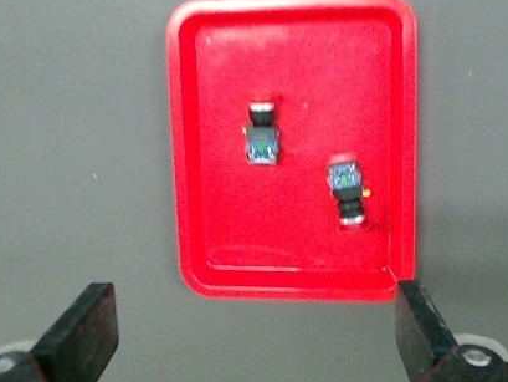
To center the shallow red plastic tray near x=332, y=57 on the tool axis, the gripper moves 0.057 metres right and 0.110 metres up.
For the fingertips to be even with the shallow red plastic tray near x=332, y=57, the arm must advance 0.372 metres.
